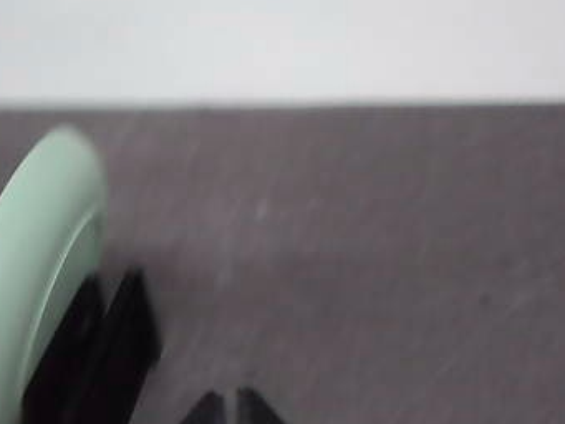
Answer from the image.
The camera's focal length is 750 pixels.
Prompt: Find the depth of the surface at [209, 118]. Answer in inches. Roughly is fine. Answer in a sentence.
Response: The surface at [209, 118] has a depth from the camera of 30 inches.

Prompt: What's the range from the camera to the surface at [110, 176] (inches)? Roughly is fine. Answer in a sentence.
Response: The depth of the surface at [110, 176] is 27 inches.

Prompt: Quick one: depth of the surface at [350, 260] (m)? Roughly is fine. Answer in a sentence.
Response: In camera coordinates, the surface at [350, 260] has a depth of 0.57 metres.

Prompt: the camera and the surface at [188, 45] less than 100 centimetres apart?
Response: Yes

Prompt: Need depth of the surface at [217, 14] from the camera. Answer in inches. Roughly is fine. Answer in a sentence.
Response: From the viewpoint of this photo, the surface at [217, 14] is 29 inches away.

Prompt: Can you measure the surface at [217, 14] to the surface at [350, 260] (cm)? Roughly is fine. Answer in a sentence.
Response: The real-world distance between the surface at [217, 14] and the surface at [350, 260] is approximately 31 centimetres.

